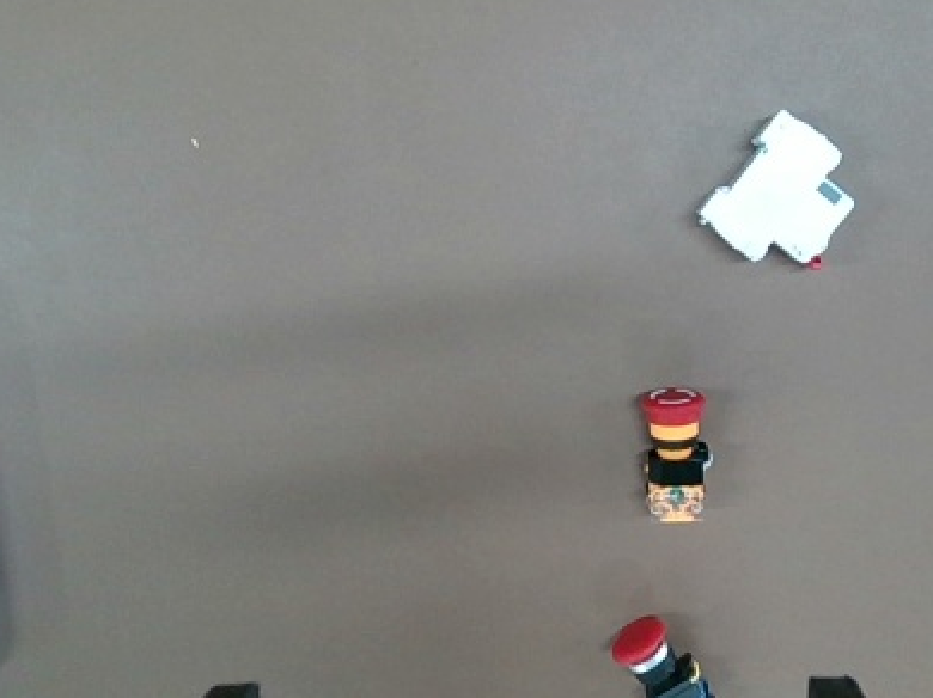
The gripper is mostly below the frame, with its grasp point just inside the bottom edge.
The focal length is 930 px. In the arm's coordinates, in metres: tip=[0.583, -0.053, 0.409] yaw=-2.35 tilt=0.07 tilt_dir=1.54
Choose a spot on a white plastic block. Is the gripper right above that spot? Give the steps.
White plastic block: at (773, 190)
Spot straight below the gripper: (608, 345)
Error right in the picture ~ 0.095 m
Error up in the picture ~ 0.093 m
Picture right, in the arm's axes = (cos(yaw), sin(yaw)) = (cos(-2.35), sin(-2.35)) = (-0.703, -0.711)
Picture up, in the arm's axes = (-sin(yaw), cos(yaw)) = (0.711, -0.703)
Move = error right * picture right + error up * picture up = 0.095 * (-0.703, -0.711) + 0.093 * (0.711, -0.703) = (-0.001, -0.133) m
Goal = tip + move = (0.583, -0.053) + (-0.001, -0.133) = (0.582, -0.186) m
Distance to move = sqrt((-0.001)**2 + (-0.133)**2) = 0.133 m
Lined up (within 0.02 m)? 0.133 >= 0.02, so no
